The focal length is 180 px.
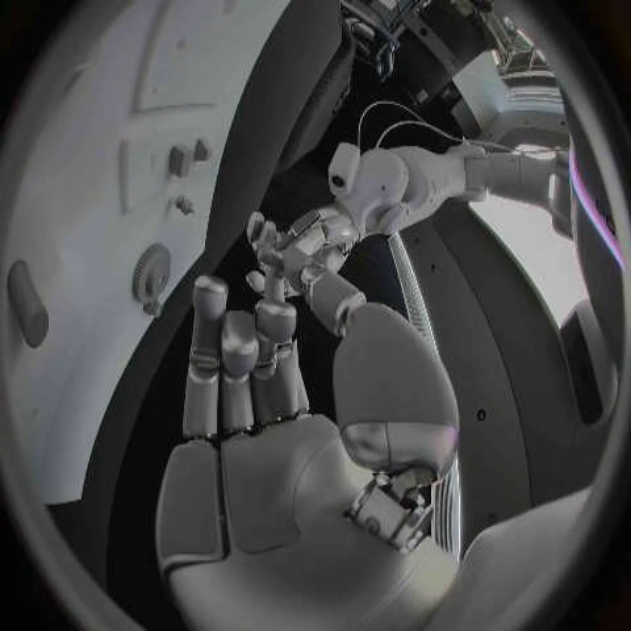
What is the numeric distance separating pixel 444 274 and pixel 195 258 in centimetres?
249.3

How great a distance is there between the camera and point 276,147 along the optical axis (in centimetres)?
42.0

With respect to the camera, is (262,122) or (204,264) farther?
(204,264)

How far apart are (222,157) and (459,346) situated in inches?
88.11

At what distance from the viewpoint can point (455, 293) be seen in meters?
1.681

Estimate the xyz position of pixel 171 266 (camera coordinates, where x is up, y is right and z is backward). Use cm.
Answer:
(5.8, -20.9, -20.9)

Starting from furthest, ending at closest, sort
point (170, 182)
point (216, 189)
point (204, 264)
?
point (204, 264)
point (216, 189)
point (170, 182)

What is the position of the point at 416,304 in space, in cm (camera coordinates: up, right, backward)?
(10.2, 128.1, -195.3)

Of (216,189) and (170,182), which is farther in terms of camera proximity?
(216,189)

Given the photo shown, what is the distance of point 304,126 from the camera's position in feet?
1.972

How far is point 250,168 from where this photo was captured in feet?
1.113

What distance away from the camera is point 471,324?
1448 mm

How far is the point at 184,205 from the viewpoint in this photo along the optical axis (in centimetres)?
15.0

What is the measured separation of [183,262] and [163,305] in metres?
0.067

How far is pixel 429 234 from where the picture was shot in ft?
7.030

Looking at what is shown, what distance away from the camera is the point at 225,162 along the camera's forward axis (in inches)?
8.69

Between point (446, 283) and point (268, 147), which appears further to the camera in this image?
point (446, 283)

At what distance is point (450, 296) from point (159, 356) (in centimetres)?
247.4

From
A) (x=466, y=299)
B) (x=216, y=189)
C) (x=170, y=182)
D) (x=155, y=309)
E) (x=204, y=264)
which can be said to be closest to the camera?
(x=170, y=182)

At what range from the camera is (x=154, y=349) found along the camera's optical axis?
0.807 ft

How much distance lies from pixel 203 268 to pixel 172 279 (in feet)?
0.478

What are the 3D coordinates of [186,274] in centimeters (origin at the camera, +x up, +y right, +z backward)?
(6.1, -23.7, -27.9)

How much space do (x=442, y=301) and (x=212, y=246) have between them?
7.721 ft
